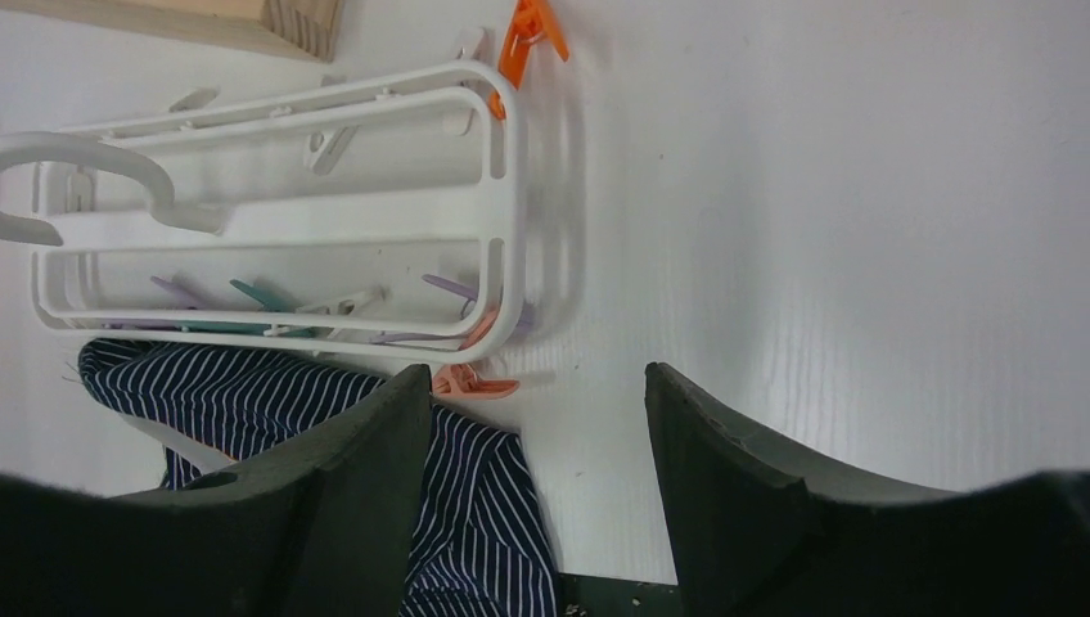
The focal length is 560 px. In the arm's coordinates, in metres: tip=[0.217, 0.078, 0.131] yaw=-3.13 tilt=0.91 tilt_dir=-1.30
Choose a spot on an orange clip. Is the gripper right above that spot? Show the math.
Orange clip: pixel (455, 382)
Going straight down, the gripper lands at: (622, 340)
Gap right in the image: about -0.079 m
Gap up in the image: about -0.021 m
Image right, in the arm's axes = (cos(yaw), sin(yaw)) = (cos(-3.13), sin(-3.13)) = (-1.000, -0.012)
Image up, in the arm's axes = (-sin(yaw), cos(yaw)) = (0.012, -1.000)
Move = gap right * image right + gap up * image up = -0.079 * (-1.000, -0.012) + (-0.021) * (0.012, -1.000) = (0.079, 0.022) m
Goal = tip + move = (0.217, 0.078) + (0.079, 0.022) = (0.296, 0.100) m
Length of the move = sqrt(0.079^2 + 0.022^2) = 0.082 m
Lined up (within 0.02 m)? 0.082 >= 0.02, so no
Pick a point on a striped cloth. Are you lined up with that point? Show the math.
Striped cloth: pixel (239, 397)
Going straight down, the gripper lands at: (622, 340)
Gap right in the image: about -0.204 m
Gap up in the image: about -0.035 m
Image right, in the arm's axes = (cos(yaw), sin(yaw)) = (cos(-3.13), sin(-3.13)) = (-1.000, -0.012)
Image up, in the arm's axes = (-sin(yaw), cos(yaw)) = (0.012, -1.000)
Move = gap right * image right + gap up * image up = -0.204 * (-1.000, -0.012) + (-0.035) * (0.012, -1.000) = (0.204, 0.037) m
Goal = tip + move = (0.217, 0.078) + (0.204, 0.037) = (0.421, 0.115) m
Length of the move = sqrt(0.204^2 + 0.037^2) = 0.207 m
Lined up (within 0.02 m)? 0.207 >= 0.02, so no
